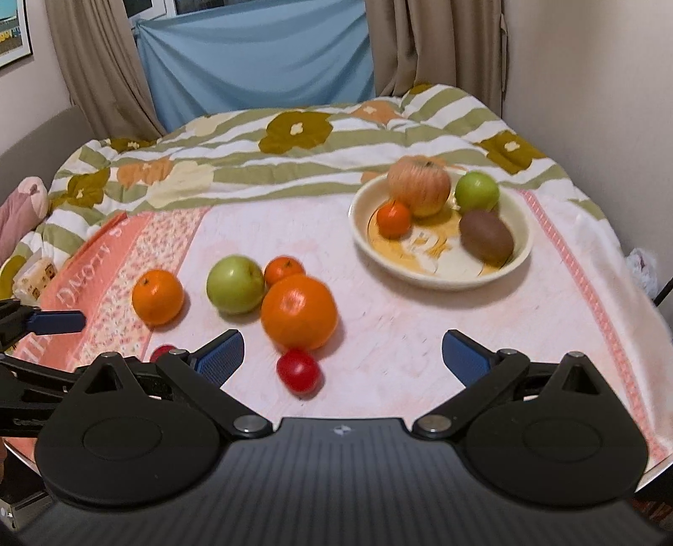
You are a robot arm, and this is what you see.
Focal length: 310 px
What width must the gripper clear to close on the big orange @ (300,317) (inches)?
~2.4 in
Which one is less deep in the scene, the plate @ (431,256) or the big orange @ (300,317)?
The big orange
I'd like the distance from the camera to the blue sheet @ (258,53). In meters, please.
~1.229 m
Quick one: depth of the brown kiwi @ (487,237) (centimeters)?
~27.9 cm
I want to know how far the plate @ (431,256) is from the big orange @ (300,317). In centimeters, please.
~15.3 cm
